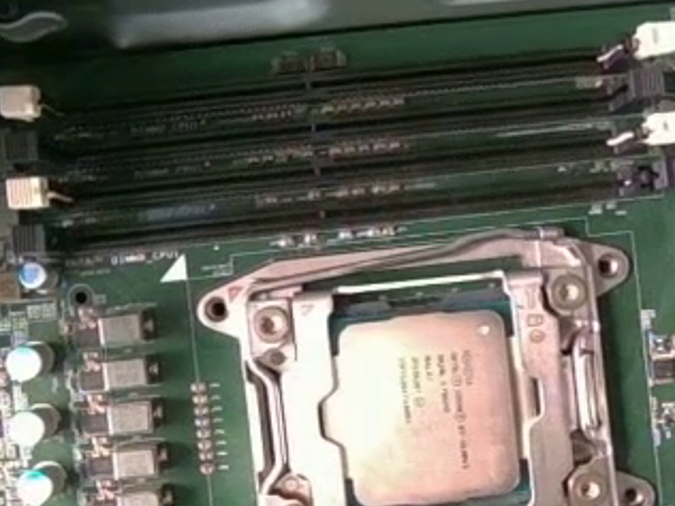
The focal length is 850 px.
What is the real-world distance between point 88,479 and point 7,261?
0.06 m

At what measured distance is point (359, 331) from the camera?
0.636 ft

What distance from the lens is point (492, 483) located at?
0.19 m

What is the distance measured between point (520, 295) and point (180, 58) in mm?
99

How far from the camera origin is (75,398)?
203mm

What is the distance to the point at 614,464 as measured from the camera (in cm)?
19.8

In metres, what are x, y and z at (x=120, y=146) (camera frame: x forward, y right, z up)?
(0.203, -0.051, 0.025)

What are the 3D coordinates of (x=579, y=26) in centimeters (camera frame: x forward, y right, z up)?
(20.3, 5.9, 5.5)

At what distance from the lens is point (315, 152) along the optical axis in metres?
0.20

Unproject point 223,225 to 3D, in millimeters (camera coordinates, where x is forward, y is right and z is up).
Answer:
(202, -27, 6)

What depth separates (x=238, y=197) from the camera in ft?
0.67

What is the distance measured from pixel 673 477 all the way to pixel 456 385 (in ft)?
0.20

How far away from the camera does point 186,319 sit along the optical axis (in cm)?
20.3

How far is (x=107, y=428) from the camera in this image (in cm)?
20.1

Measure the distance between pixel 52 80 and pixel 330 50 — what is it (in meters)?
0.07

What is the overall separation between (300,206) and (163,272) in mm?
36

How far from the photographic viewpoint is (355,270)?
0.20 m

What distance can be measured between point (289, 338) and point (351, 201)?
36 mm
